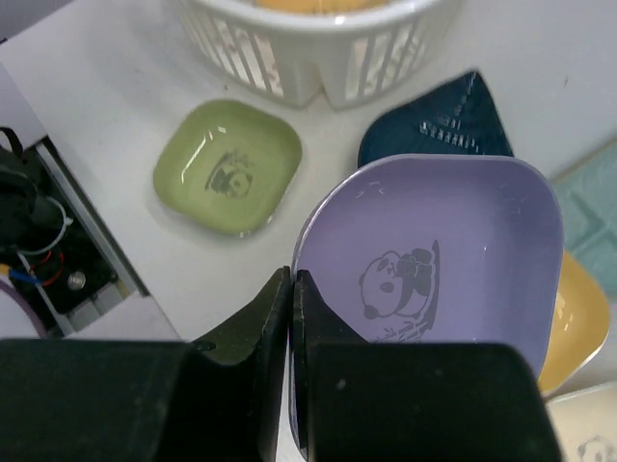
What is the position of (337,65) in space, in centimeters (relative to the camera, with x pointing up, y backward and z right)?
(16.0, -35.2, 2.7)

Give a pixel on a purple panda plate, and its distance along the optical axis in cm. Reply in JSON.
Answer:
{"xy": [434, 260], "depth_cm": 17.8}

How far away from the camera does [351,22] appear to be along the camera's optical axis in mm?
285

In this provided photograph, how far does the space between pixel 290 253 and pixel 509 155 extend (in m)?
0.253

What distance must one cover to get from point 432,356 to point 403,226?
0.143 meters

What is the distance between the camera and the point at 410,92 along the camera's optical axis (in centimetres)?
44.9

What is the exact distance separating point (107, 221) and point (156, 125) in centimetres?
12.9

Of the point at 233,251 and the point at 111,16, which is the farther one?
the point at 111,16

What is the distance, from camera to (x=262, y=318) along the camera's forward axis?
3.72 inches

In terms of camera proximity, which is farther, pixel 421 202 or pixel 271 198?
pixel 271 198

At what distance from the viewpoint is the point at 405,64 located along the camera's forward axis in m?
0.408

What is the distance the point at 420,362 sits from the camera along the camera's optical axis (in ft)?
0.110

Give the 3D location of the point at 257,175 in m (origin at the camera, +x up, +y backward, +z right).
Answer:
(0.069, -0.429, -0.058)

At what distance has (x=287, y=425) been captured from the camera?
0.206 ft

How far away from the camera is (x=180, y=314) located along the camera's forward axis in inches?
15.54

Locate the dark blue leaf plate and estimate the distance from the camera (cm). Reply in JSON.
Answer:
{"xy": [439, 126], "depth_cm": 40.8}

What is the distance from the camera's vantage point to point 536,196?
167 mm

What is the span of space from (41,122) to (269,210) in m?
0.311

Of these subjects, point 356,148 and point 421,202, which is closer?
point 421,202
